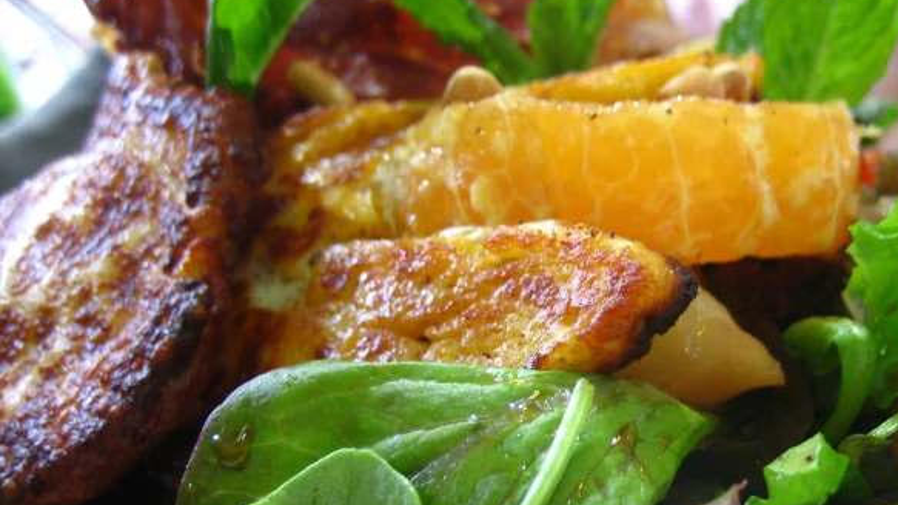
1. Of the two, the dark leafy greens at pixel (455, 491) and the orange segment at pixel (575, 173), which one is farther back?
I'd go with the orange segment.
2. Along the viewing direction, how far away is the mint leaf at pixel (456, 16)?
195 millimetres from the camera.
3. Please determine how far apart the mint leaf at pixel (456, 16) and the orange segment at pixel (575, 173) are.
Approximately 57 millimetres.
4. Depth to the spot at (290, 402), please.
Roughly 126 millimetres.
5. For this image, determine the depth of the spot at (17, 424).
The camera is 144 millimetres from the spot at (17, 424).
6. The spot at (364, 205) from the dark leafy greens at pixel (455, 491), distance?
Straight line: 53 millimetres.
7. From where this photo was taken, how far away is the spot at (298, 277)?
Depth: 154 millimetres.
8. Measure the spot at (17, 424) to the spot at (290, 402), straight line.
Best guess: 40 millimetres.
